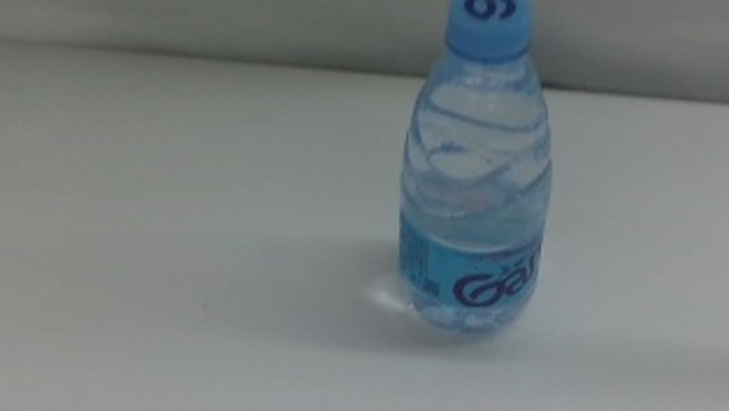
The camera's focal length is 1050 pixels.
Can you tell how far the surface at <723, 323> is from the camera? ~48.8 cm.
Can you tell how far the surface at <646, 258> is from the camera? ~51.7 cm.
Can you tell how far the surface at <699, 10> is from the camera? ~59.4 cm.
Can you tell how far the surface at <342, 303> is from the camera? ~49.6 cm.
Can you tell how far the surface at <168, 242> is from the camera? ~52.2 cm.
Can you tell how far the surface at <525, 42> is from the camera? ~38.7 cm.
